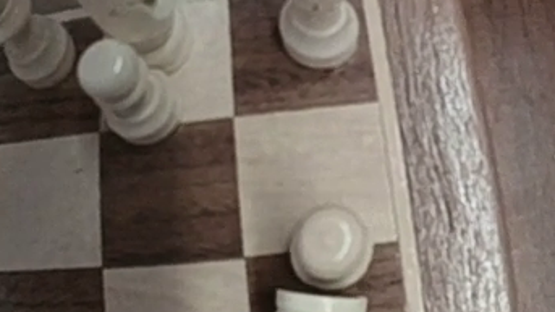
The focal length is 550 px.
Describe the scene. Several pale, cream-white pieces stand on a checkered wooden surface, some of them cut off by the edges of the photo. A wooden border runs down the right side, with brown wood beyond it. The picture is somewhat blurry.
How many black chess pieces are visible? There are no black chess pieces visible.
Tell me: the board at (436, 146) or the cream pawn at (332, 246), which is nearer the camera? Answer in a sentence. Measured from the camera, the closer of the board at (436, 146) and the cream pawn at (332, 246) is the cream pawn.
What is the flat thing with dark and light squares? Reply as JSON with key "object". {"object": "chessboard"}
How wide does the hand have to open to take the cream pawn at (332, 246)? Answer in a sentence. The cream pawn at (332, 246) measures 1.4 cm across.
